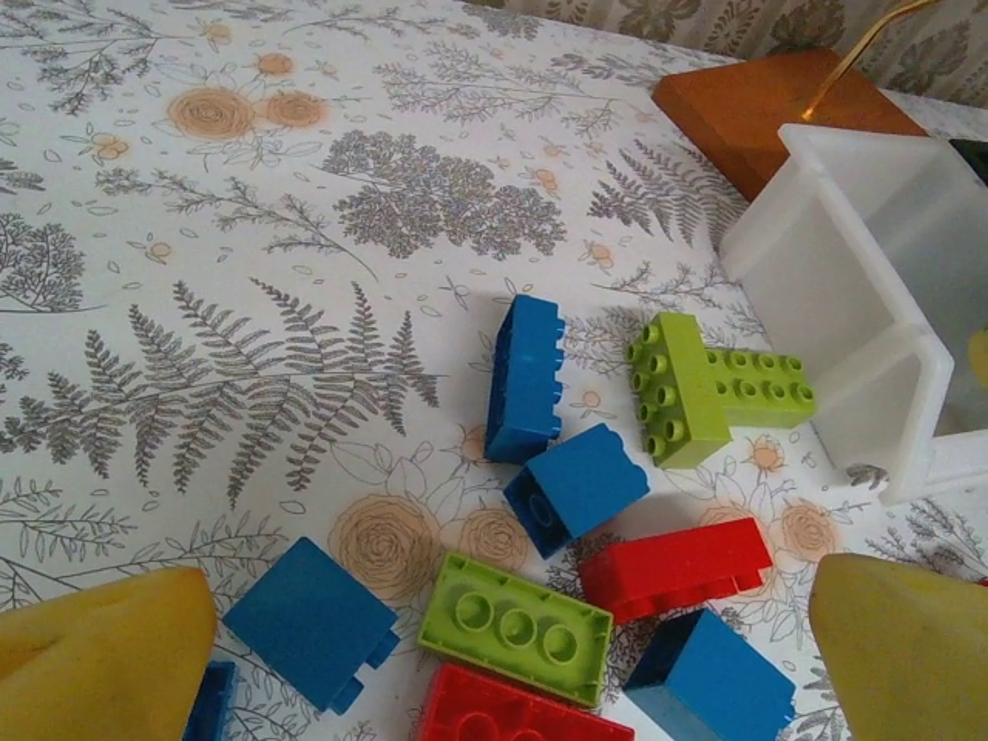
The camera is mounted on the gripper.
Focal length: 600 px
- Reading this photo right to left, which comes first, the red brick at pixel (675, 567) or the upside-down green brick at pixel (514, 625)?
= the red brick
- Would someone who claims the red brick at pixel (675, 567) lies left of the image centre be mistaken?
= yes
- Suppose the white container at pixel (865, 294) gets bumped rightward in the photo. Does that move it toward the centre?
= no
